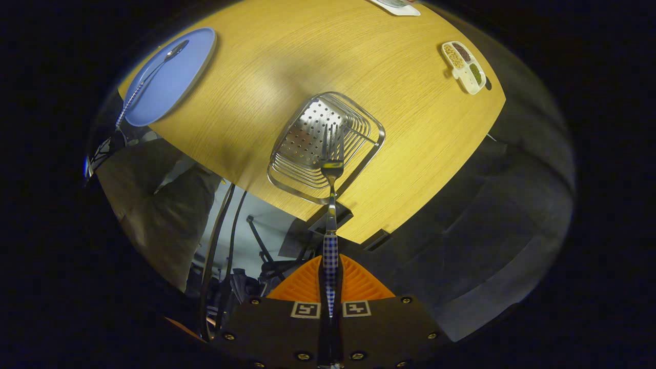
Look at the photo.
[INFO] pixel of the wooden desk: (400, 118)
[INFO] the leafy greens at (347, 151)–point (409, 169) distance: Not in view.
